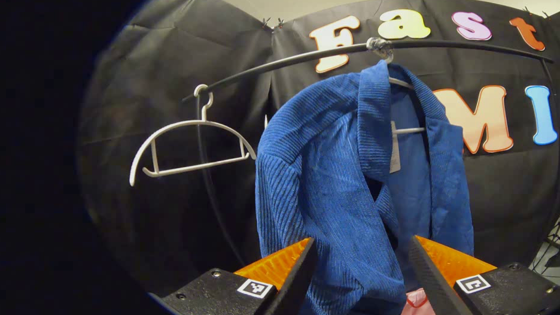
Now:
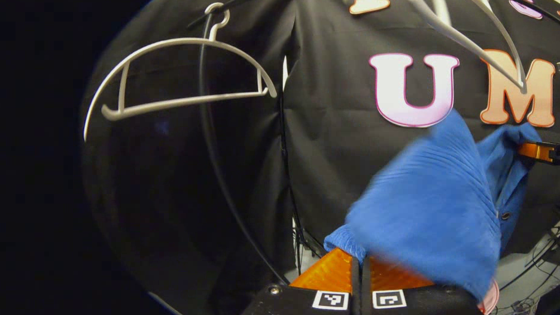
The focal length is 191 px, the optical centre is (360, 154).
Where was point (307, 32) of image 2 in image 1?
[282, 92]
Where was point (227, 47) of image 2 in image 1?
[215, 124]
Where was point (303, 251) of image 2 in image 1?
hidden
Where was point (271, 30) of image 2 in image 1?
[252, 93]
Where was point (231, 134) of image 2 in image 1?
[225, 185]
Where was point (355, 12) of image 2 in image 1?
[320, 71]
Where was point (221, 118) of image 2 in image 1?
[216, 171]
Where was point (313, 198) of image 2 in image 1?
hidden
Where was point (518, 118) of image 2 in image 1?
[473, 150]
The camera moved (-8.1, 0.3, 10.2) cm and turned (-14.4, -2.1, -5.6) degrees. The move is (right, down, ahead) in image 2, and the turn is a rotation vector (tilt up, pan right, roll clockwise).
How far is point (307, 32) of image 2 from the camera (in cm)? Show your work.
Same point in image 1: (282, 92)
Lens distortion: too large to triangulate
Depth ≈ 57.6 cm
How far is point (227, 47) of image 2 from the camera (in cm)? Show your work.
Same point in image 1: (215, 124)
Lens distortion: too large to triangulate
Depth ≈ 18.1 cm
